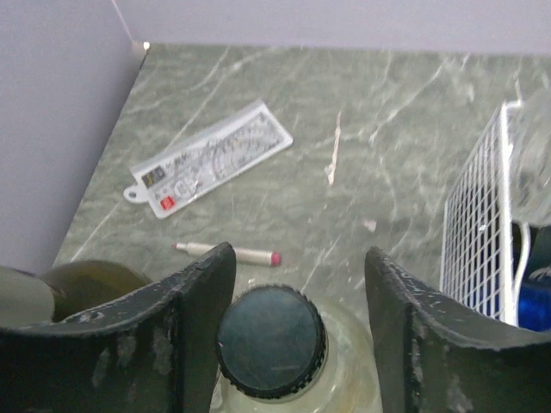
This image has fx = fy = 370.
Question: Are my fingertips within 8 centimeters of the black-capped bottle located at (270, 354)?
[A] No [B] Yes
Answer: [B]

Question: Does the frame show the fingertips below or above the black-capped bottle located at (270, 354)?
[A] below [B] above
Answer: [B]

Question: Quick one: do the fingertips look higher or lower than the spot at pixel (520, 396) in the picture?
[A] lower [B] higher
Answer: [B]

